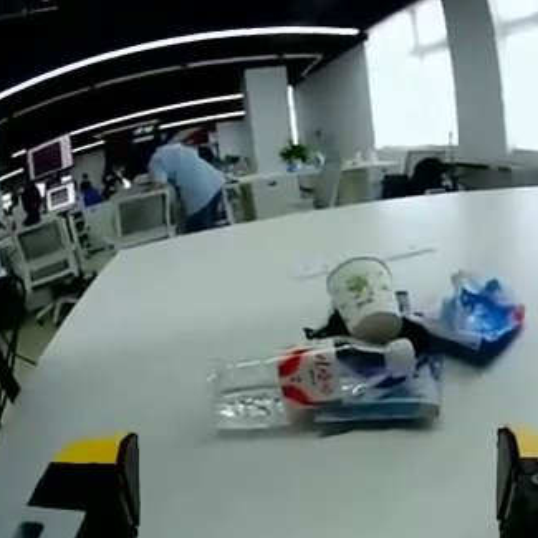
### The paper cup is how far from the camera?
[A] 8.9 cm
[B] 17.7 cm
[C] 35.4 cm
C

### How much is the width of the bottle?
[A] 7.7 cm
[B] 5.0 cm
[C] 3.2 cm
B

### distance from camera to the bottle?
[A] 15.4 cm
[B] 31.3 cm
B

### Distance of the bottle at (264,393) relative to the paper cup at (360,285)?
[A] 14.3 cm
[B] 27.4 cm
A

